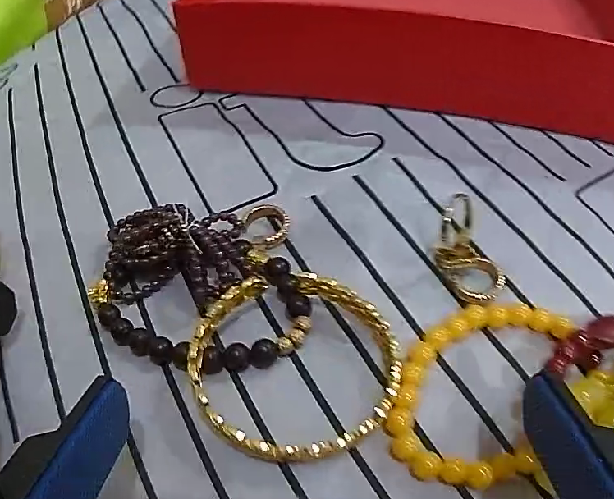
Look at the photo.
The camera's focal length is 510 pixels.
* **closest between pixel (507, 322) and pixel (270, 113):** pixel (507, 322)
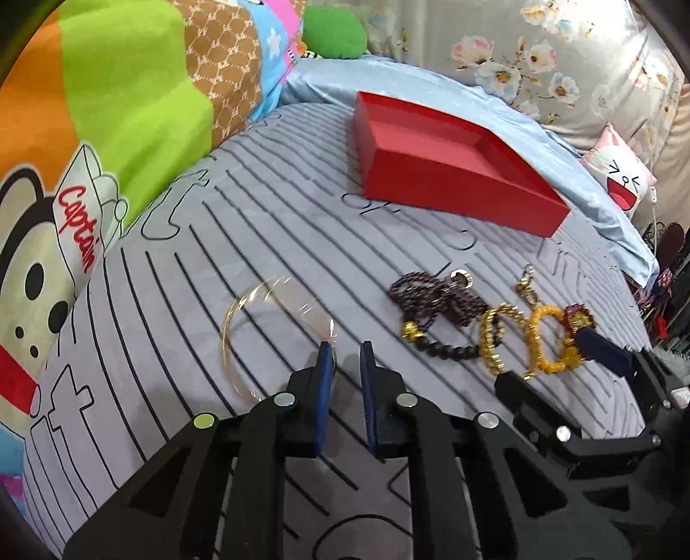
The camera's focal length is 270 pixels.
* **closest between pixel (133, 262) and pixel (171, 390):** pixel (171, 390)
